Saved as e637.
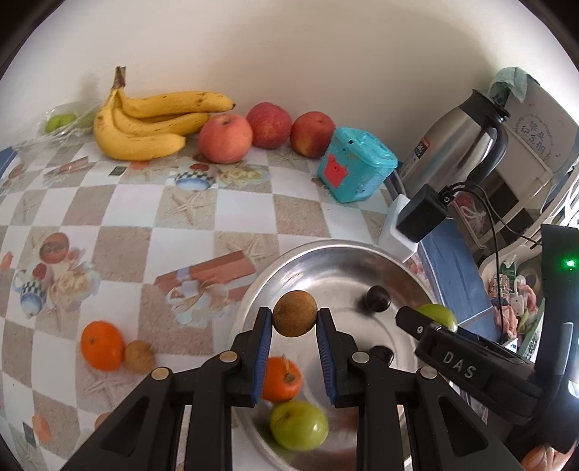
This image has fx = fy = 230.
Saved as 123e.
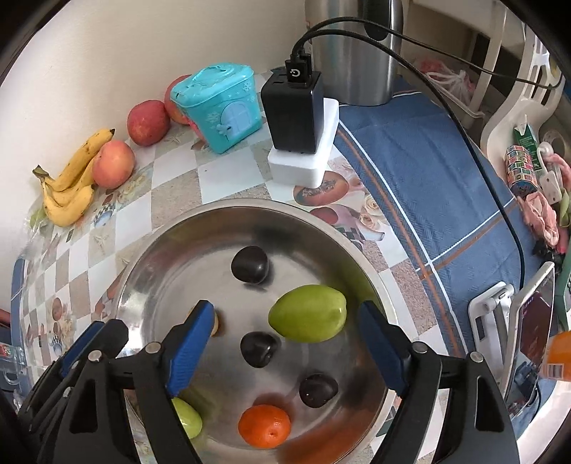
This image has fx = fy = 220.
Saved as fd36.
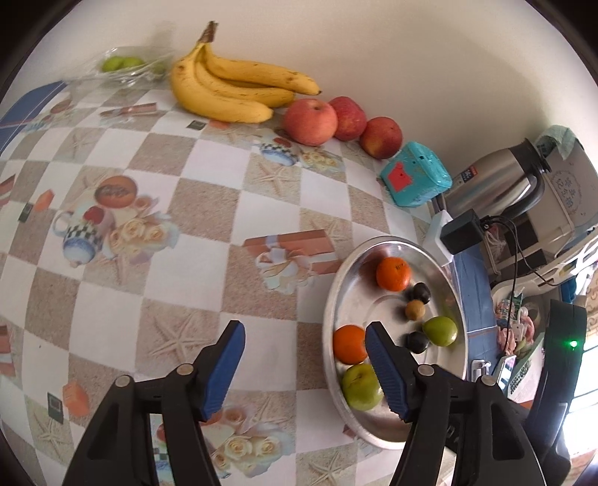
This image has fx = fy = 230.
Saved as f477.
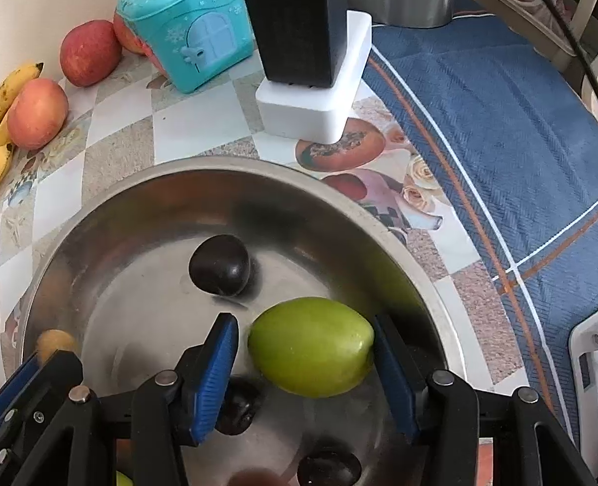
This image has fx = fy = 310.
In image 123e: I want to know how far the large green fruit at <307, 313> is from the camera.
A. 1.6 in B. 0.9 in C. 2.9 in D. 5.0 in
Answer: D.
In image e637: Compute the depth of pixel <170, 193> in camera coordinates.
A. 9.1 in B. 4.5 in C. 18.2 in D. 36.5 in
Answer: A.
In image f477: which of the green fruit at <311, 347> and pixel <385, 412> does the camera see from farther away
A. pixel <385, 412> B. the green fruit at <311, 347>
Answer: A.
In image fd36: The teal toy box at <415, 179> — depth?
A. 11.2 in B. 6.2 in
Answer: A.
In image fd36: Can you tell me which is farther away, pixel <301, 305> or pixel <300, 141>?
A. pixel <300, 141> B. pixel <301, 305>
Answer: A.
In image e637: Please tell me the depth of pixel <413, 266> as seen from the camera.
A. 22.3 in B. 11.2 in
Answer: B.
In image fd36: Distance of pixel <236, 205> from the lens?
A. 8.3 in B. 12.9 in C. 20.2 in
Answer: A.
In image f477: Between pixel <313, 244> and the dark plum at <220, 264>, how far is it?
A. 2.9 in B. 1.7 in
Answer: B.
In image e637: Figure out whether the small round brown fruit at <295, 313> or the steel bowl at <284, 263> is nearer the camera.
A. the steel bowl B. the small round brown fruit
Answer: B.
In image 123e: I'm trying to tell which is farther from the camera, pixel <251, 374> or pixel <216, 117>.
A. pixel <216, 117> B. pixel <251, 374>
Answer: A.
